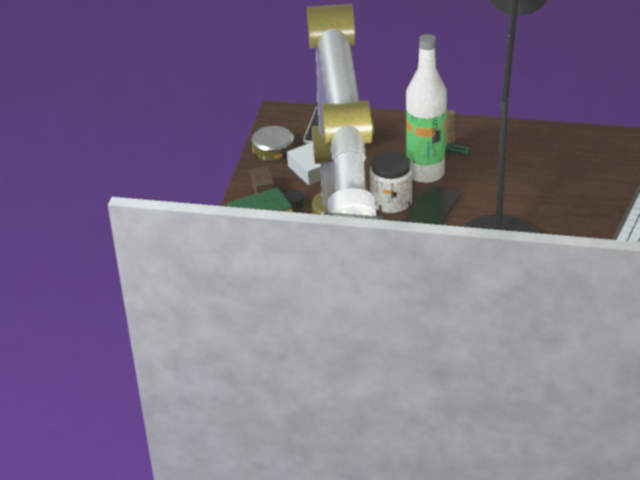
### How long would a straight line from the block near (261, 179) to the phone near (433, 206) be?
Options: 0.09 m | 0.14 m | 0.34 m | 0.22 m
0.34 m

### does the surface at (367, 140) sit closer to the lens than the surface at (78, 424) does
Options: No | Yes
Yes

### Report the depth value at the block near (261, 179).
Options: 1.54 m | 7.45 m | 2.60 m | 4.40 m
2.60 m

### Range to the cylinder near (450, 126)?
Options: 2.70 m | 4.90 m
2.70 m

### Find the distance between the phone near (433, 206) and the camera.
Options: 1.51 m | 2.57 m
2.57 m

